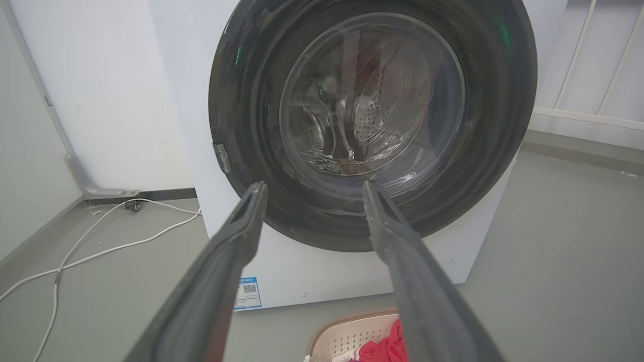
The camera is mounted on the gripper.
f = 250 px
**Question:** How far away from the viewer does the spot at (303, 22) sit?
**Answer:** 32.2 centimetres

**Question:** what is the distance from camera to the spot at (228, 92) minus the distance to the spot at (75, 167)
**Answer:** -66.8 centimetres

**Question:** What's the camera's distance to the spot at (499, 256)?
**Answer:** 74.6 centimetres

